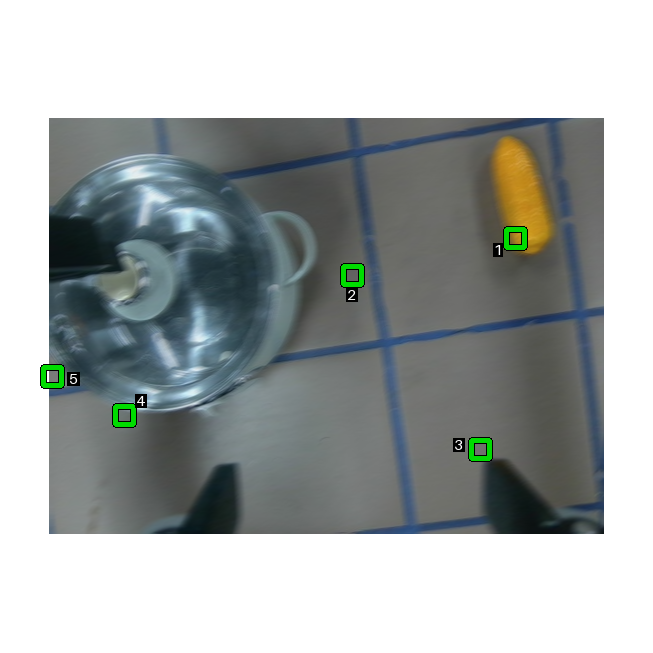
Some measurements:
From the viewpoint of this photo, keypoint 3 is 49.8 cm away.
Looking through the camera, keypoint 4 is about 52.8 cm away.
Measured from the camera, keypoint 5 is 53.4 cm away.
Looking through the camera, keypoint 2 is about 50.2 cm away.
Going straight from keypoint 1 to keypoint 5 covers 61.2 cm.
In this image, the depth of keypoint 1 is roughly 45.7 cm.
